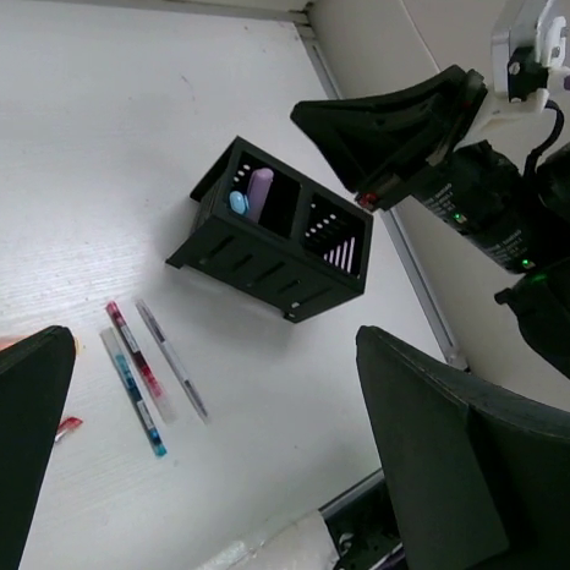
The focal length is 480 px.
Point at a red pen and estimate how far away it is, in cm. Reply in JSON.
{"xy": [157, 392], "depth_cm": 50.0}
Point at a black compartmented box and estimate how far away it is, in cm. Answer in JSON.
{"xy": [300, 261], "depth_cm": 48.3}
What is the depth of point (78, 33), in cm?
60.6
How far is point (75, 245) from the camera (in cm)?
51.4
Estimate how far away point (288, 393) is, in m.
0.58
